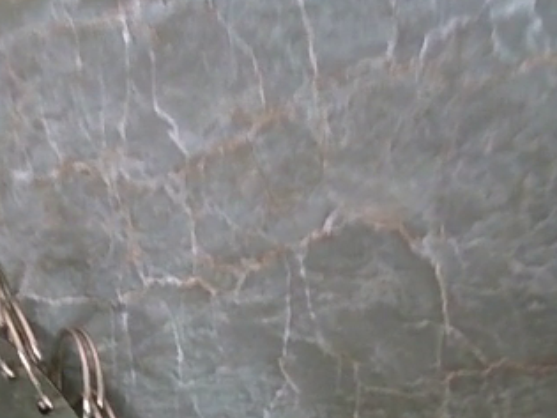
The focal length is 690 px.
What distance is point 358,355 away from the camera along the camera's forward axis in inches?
4.37

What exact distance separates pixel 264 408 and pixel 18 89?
0.086 m

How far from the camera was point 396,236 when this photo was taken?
0.111m

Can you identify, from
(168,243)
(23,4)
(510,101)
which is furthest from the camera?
(23,4)

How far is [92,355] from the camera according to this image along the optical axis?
0.131 meters

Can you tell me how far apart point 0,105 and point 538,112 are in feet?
0.352

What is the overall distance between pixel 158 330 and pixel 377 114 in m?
0.054

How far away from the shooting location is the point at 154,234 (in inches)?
5.08

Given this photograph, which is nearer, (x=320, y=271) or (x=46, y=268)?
(x=320, y=271)

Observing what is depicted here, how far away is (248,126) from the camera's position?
12.4cm

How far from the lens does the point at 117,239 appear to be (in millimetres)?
132

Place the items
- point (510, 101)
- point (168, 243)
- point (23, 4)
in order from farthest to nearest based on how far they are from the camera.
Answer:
point (23, 4), point (168, 243), point (510, 101)

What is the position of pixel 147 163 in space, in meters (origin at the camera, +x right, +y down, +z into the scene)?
(-0.025, -0.008, 0.131)

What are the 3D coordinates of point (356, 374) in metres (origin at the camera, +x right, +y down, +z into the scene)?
(0.012, 0.027, 0.111)

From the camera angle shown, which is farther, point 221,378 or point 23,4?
point 23,4

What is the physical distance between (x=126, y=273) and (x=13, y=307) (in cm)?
3.0

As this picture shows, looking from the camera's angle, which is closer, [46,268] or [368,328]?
[368,328]

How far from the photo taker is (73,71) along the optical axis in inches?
5.56

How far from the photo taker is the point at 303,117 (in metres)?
0.120

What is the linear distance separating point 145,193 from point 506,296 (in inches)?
2.60

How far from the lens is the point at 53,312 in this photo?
13.7 cm

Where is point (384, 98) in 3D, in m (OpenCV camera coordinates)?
(0.016, -0.017, 0.115)
